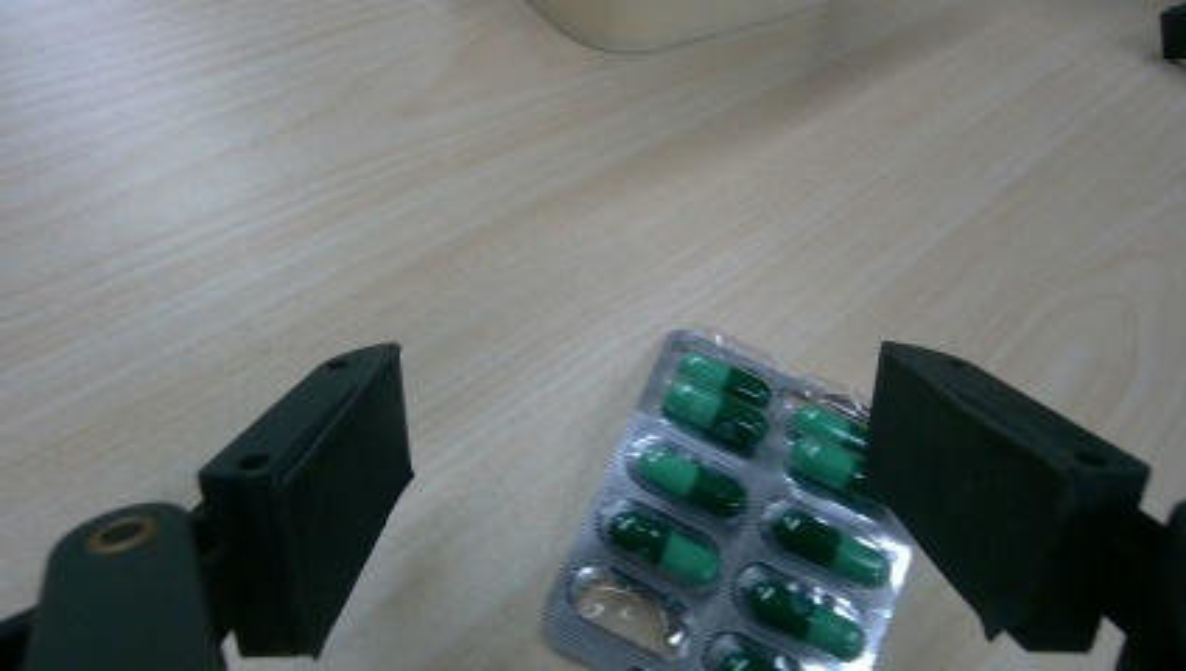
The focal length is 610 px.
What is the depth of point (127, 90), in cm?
18.0
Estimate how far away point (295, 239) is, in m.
0.156
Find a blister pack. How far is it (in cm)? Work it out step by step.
Location: (739, 560)
Endpoints: (604, 477), (893, 605)
Size in the image = sqrt((893 - 604)^2 + (605 - 477)^2) = 316 px
Actual size ≈ 6.1 cm
Depth = focal length * actual size / size in the image = 610 * 6.1 / 316 = 11.8 cm
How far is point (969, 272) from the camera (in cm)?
18.1
